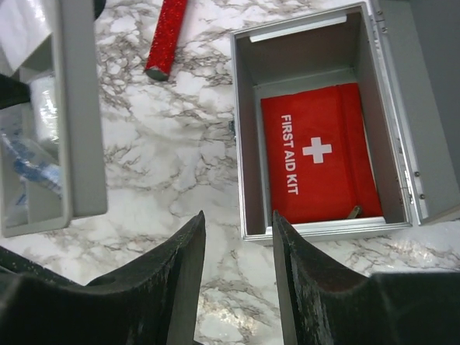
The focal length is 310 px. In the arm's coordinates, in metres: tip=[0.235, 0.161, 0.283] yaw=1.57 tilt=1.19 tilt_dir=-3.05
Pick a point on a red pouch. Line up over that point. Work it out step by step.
Red pouch: pixel (318, 159)
Where the gripper would land: (294, 257)
Error right in the image: about 0.042 m
Error up in the image: about 0.120 m
Image right, in the arm's axes = (cos(yaw), sin(yaw)) = (cos(1.57), sin(1.57)) = (0.001, 1.000)
Image up, in the arm's axes = (-sin(yaw), cos(yaw)) = (-1.000, 0.001)
Move = error right * image right + error up * image up = 0.042 * (0.001, 1.000) + 0.120 * (-1.000, 0.001) = (-0.120, 0.042) m
New position = tip + move = (0.235, 0.161) + (-0.120, 0.042) = (0.115, 0.203) m
Distance to move = sqrt((-0.120)^2 + 0.042^2) = 0.127 m
Already lined up (within 0.02 m)? 0.127 >= 0.02, so no
